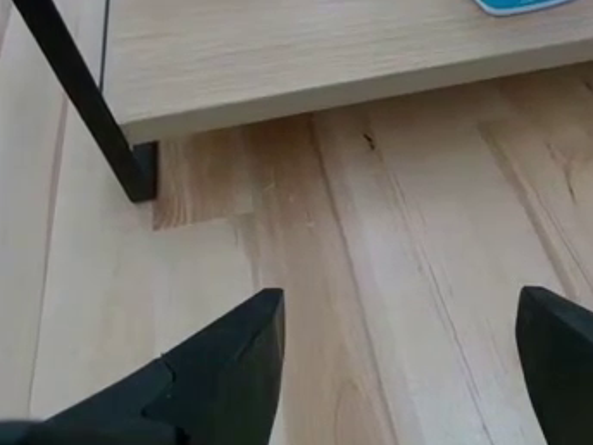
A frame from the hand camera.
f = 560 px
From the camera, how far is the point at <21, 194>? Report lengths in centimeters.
27.1 cm.
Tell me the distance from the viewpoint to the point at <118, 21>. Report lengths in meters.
0.267 m.
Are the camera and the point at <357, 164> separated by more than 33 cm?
No.
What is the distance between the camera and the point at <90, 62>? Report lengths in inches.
10.3 in.
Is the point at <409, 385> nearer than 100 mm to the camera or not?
No.
